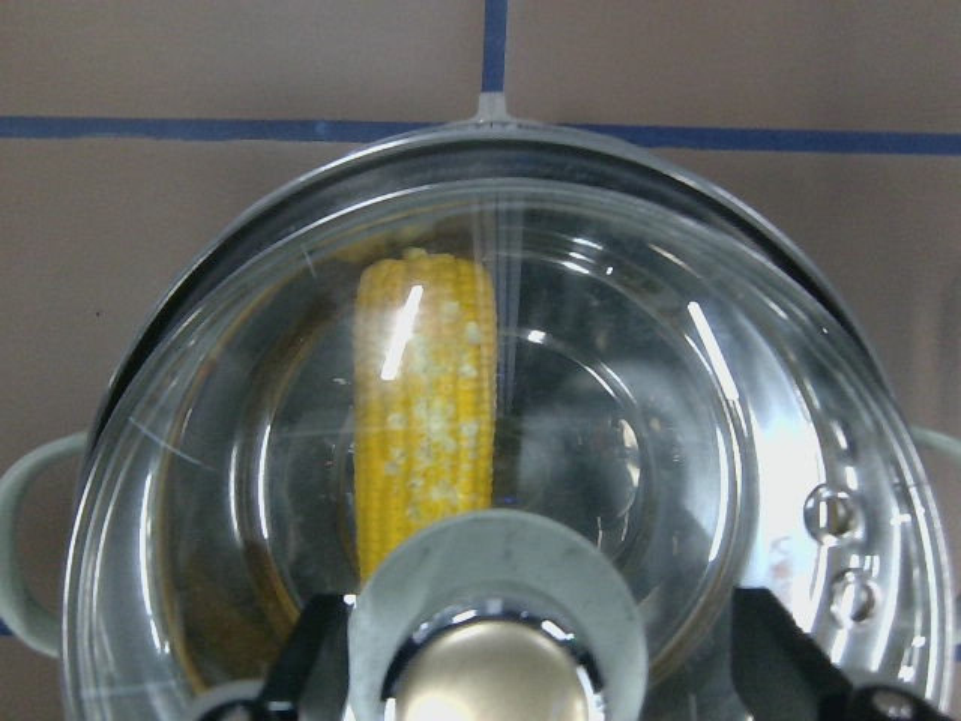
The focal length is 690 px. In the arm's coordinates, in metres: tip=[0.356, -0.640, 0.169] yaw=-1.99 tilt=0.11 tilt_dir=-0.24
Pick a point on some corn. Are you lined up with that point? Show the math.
Corn: pixel (425, 323)
Spot straight below the gripper: (536, 616)
Gap right in the picture ≈ -0.031 m
Gap up in the picture ≈ 0.073 m
Picture right, in the arm's axes = (cos(yaw), sin(yaw)) = (cos(-1.99), sin(-1.99)) = (-0.407, -0.913)
Picture up, in the arm's axes = (-sin(yaw), cos(yaw)) = (0.913, -0.407)
Move = gap right × picture right + gap up × picture up = -0.031 × (-0.407, -0.913) + 0.073 × (0.913, -0.407) = (0.079, -0.001) m
Target = tip + move = (0.356, -0.640) + (0.079, -0.001) = (0.435, -0.641) m
Length of the move = √(0.079² + (-0.001)²) = 0.079 m
Lined up (within 0.02 m)? 0.079 ≥ 0.02, so no
